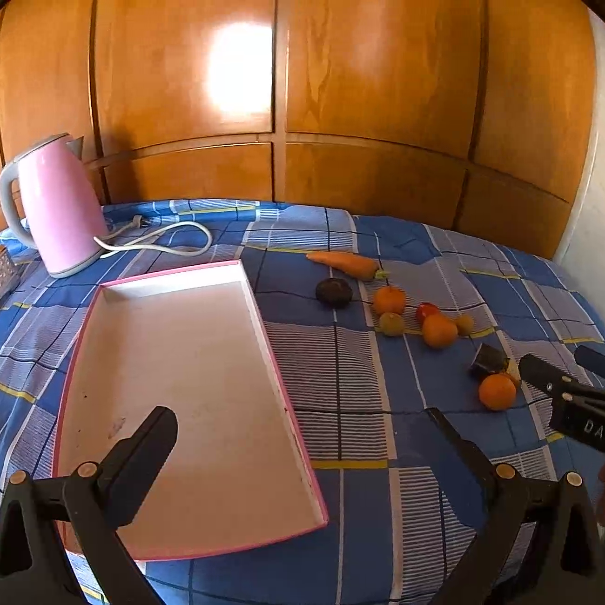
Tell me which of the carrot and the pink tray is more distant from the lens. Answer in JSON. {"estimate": "carrot"}
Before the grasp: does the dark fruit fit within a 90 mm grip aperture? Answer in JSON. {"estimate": true}
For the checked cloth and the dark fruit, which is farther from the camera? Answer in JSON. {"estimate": "dark fruit"}
